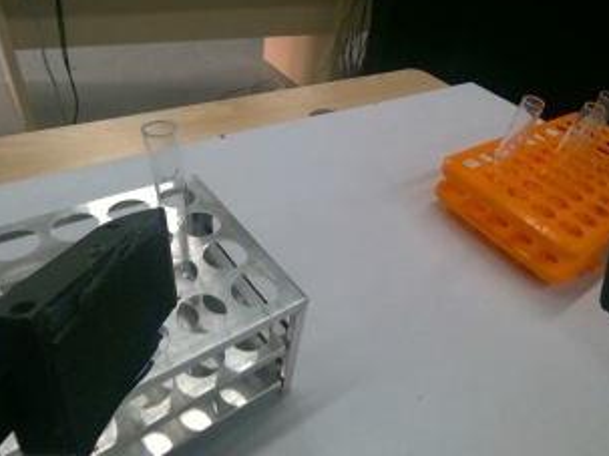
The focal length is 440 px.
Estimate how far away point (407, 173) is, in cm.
41.1
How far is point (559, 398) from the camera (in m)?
0.25
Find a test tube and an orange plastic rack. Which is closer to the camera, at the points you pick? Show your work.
Test tube: at (159, 131), depth ≈ 19.2 cm
Orange plastic rack: at (541, 203), depth ≈ 32.0 cm
Comparison: 19.2 < 32.0
Answer: test tube
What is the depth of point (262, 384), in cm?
21.3
